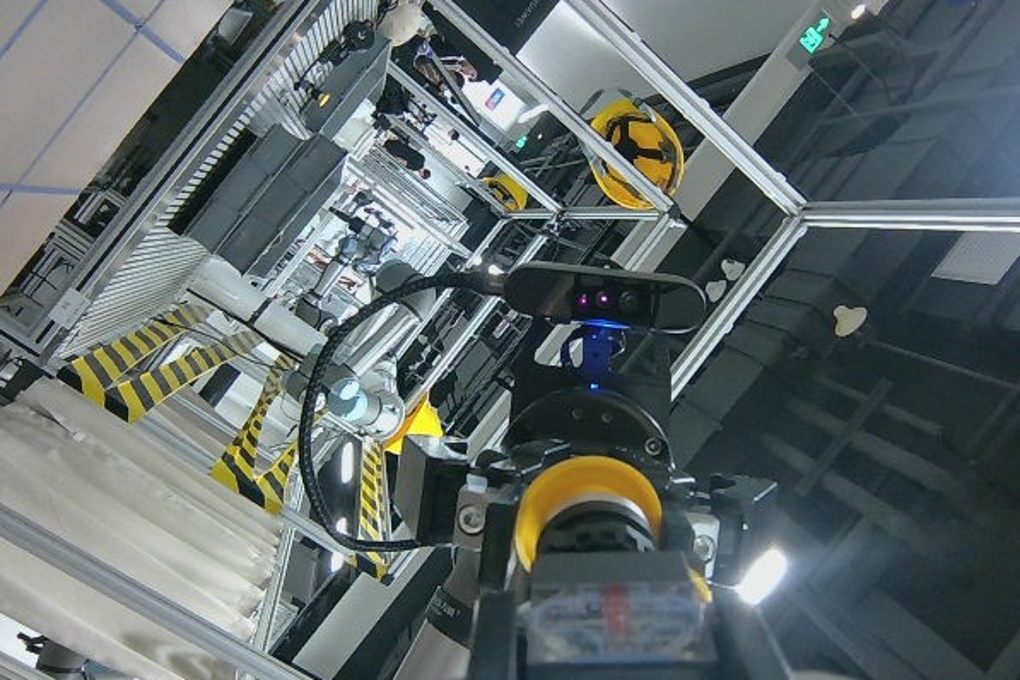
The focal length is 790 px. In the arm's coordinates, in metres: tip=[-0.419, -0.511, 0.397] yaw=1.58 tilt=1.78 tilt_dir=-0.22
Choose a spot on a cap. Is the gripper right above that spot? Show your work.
Cap: pixel (588, 510)
Going straight down, the gripper lands at: (532, 580)
Offset right in the image ~ -0.001 m
Offset up in the image ~ -0.041 m (measured parallel to the ground, though from here the point appears above the landing spot)
Image right, in the arm's axes = (cos(yaw), sin(yaw)) = (cos(1.58), sin(1.58)) = (-0.009, 1.000)
Image up, in the arm's axes = (-sin(yaw), cos(yaw)) = (-1.000, -0.009)
Move = offset right * image right + offset up * image up = -0.001 * (-0.009, 1.000) + (-0.041) * (-1.000, -0.009) = (0.041, -0.001) m
New position = tip + move = (-0.419, -0.511) + (0.041, -0.001) = (-0.378, -0.512) m
Length of the move = sqrt(0.041**2 + (-0.001)**2) = 0.041 m
Lined up (within 0.02 m)? 0.041 >= 0.02, so no
